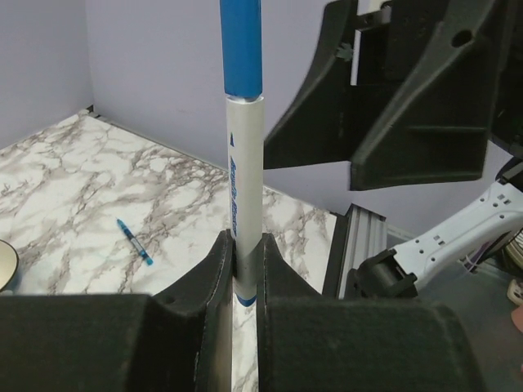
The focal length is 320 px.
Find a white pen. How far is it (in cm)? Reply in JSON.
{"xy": [245, 188], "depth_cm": 11.1}
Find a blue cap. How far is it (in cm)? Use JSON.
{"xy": [242, 49], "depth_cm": 8.9}
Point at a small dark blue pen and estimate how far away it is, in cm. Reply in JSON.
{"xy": [133, 242], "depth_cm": 56.2}
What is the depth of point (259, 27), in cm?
8.9
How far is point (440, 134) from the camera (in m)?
0.147
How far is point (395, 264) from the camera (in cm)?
47.7
